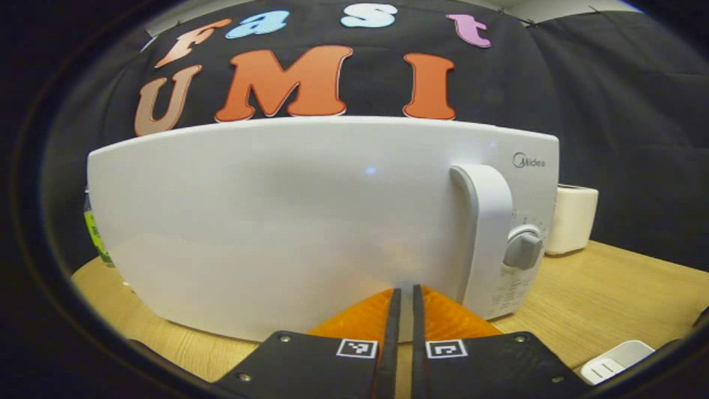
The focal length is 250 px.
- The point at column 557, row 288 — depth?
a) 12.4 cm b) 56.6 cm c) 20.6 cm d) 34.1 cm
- c) 20.6 cm
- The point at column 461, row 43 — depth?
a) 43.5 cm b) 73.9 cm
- a) 43.5 cm
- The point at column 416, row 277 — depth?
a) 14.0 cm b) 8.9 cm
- a) 14.0 cm
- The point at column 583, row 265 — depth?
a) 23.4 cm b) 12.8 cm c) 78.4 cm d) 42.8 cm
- a) 23.4 cm
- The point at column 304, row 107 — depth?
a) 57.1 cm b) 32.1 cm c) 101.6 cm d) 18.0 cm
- a) 57.1 cm
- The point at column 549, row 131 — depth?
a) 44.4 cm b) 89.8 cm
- a) 44.4 cm
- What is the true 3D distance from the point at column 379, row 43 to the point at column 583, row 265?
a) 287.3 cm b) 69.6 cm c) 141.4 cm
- b) 69.6 cm
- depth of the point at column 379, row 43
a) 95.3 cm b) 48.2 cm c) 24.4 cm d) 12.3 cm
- b) 48.2 cm
